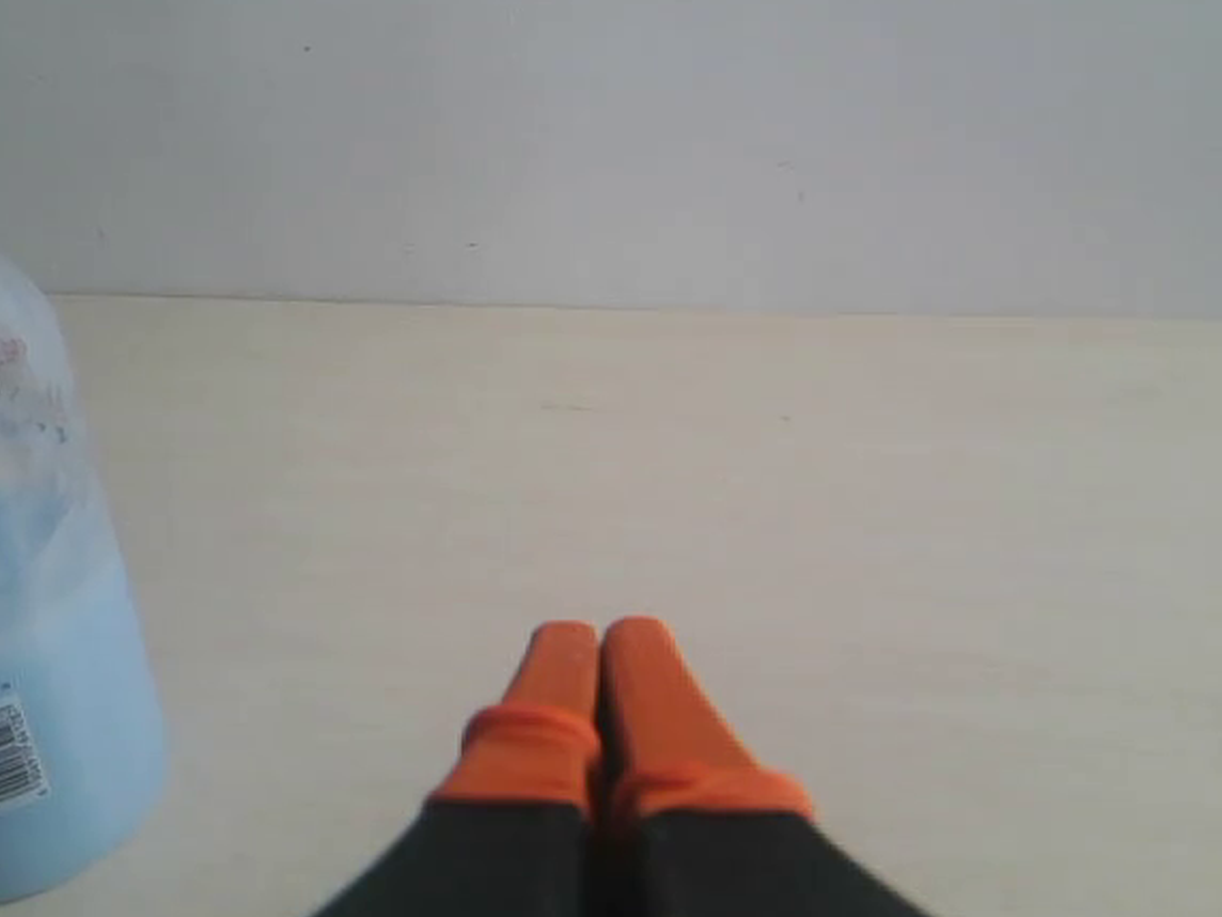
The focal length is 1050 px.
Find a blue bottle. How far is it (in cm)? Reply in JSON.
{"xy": [3, 640], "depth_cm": 27.7}
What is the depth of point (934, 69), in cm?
60.9
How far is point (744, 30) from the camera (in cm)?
60.6
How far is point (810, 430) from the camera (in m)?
0.56
